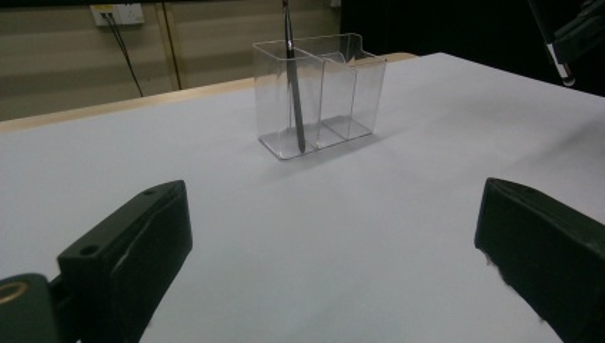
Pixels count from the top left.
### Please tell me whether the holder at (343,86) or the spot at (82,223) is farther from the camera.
The holder at (343,86) lies farther out.

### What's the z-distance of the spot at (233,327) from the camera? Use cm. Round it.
I'd say 17 centimetres.

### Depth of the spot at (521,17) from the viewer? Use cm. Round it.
About 95 centimetres from the camera.

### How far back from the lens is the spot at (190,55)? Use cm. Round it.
Maybe 142 centimetres.

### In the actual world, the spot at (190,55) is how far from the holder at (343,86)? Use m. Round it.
It's about 1.33 metres.

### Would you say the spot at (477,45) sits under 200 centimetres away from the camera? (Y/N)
Y

